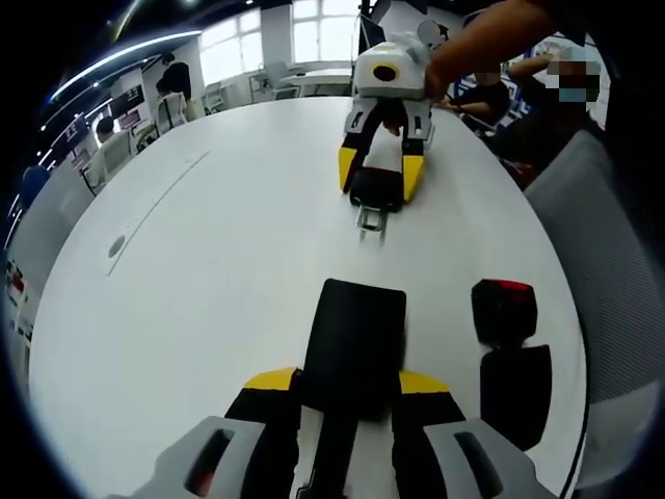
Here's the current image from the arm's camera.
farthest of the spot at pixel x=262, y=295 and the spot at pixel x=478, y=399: the spot at pixel x=262, y=295
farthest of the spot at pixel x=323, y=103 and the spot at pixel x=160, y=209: the spot at pixel x=323, y=103
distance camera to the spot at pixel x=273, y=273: 6.6 inches
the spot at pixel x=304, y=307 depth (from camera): 5.9 inches
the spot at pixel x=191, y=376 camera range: 4.5 inches
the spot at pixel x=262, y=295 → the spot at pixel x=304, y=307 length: 1.4 inches
